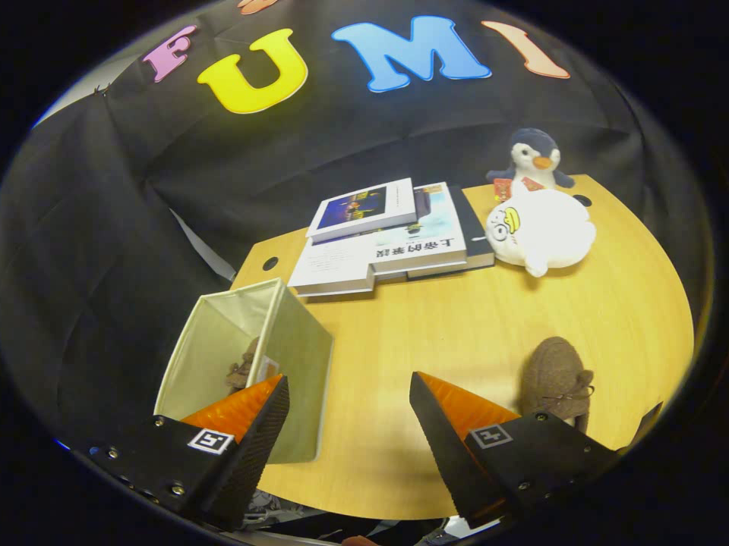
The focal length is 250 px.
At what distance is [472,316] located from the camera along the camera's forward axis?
0.360 meters

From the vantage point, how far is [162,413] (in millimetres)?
214

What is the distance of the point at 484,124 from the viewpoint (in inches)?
20.09

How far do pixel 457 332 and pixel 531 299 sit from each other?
0.452 ft

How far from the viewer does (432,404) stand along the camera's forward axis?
0.335ft

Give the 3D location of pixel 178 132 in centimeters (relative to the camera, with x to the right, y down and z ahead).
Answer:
(-62.6, -57.8, 53.9)

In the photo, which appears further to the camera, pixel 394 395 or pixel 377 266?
pixel 377 266

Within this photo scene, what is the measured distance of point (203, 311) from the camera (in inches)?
14.54

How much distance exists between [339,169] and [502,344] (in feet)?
2.184

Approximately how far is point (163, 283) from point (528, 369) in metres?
1.099

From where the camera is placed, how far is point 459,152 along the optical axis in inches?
23.72

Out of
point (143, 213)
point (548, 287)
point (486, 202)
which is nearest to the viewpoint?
point (548, 287)

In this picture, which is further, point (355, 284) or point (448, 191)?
point (448, 191)

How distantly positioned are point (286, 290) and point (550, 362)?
35.0cm

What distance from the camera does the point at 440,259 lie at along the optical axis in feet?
1.296

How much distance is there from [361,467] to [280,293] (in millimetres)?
308

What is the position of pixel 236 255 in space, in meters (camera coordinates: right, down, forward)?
(-0.568, -0.093, 1.009)

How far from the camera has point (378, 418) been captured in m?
0.298

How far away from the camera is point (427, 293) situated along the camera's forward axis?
0.423m

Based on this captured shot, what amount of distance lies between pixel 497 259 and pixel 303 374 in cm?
39.2

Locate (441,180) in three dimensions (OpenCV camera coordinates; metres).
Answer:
(0.235, -0.322, 0.682)

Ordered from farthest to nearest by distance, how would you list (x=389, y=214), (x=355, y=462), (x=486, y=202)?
(x=486, y=202) → (x=389, y=214) → (x=355, y=462)

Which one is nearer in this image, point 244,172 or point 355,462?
point 355,462
